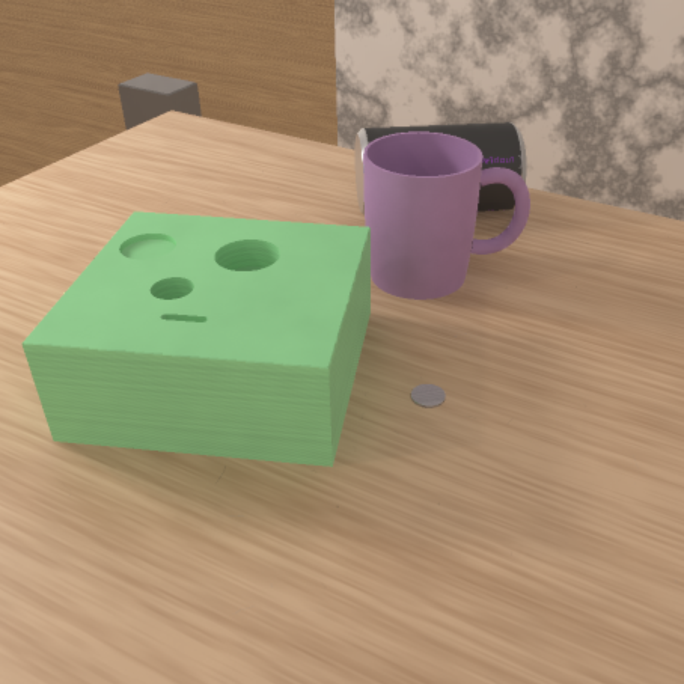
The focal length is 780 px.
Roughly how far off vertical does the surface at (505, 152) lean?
41°
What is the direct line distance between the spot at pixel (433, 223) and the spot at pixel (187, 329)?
17.4 centimetres
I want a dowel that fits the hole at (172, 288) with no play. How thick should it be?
2.2 centimetres
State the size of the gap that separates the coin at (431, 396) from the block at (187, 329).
3.3 centimetres
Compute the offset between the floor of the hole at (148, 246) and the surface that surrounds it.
0.4 centimetres
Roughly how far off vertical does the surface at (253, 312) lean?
90°
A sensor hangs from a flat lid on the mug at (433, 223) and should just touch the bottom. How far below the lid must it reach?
8.4 centimetres
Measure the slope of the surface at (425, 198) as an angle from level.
90°
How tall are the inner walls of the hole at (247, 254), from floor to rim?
1.8 centimetres
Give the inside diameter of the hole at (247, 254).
3.6 centimetres
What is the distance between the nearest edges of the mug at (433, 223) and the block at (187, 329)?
2.3 centimetres
